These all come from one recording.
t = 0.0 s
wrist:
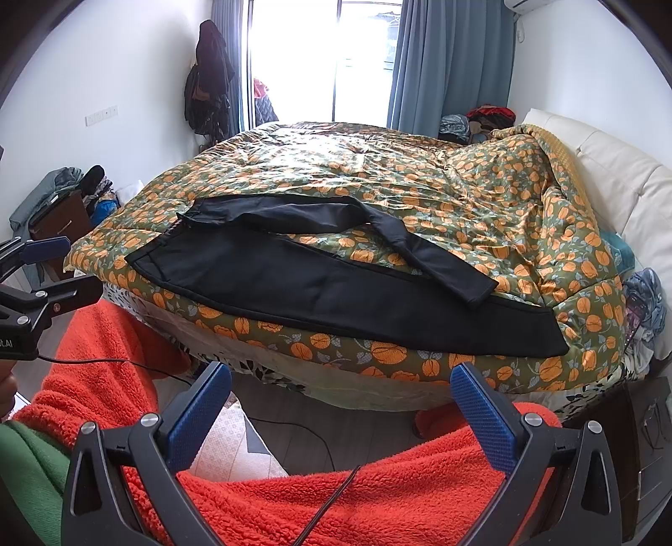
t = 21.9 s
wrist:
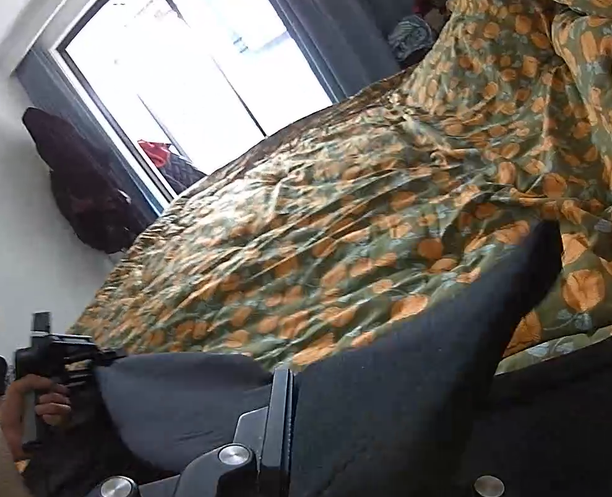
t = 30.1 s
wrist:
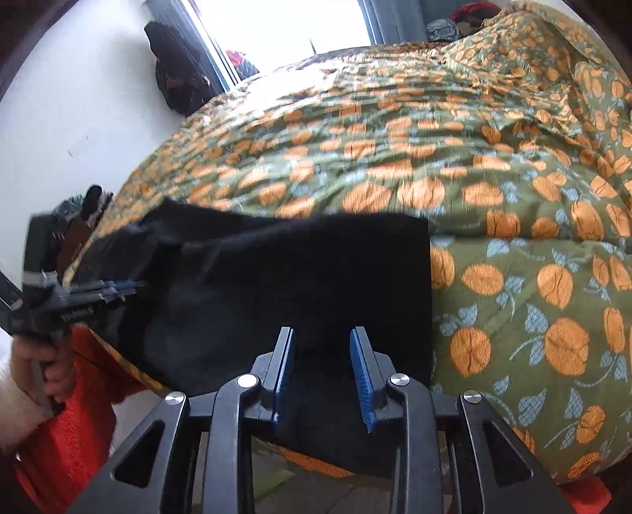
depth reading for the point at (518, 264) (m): 0.135
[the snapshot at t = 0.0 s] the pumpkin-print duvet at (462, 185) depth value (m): 0.881
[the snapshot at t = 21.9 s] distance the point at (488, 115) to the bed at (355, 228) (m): 0.388
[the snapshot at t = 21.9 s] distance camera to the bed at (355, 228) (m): 0.629
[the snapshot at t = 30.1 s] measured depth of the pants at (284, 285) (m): 0.173
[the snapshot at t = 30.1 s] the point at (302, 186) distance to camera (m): 0.265
